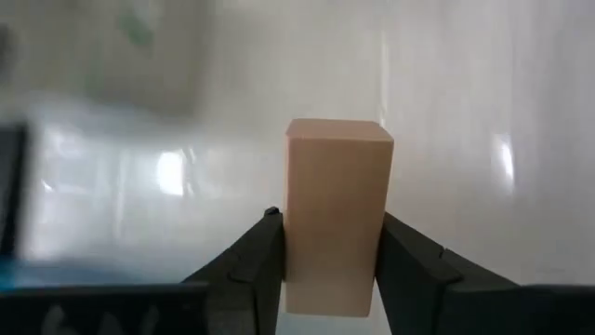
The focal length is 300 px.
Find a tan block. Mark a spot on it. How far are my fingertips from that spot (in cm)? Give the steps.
Where the fingertips would meet: pixel (328, 222), depth ~ 11.0 cm
Tan block: pixel (339, 150), depth ~ 8.1 cm
Ahead = object depth - fingertip depth = 8.1 - 11.0 = -2.9 cm
Right of the fingertips ~ 0.1 cm
Down from the fingertips ~ -2.4 cm
Straight-line distance = sqrt(ahead**2 + right**2 + down**2) = sqrt((-2.9)**2 + 0.1**2 + (-2.4)**2) = 3.8 cm
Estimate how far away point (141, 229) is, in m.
0.27
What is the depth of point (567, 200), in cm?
14.6
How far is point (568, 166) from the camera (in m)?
0.15
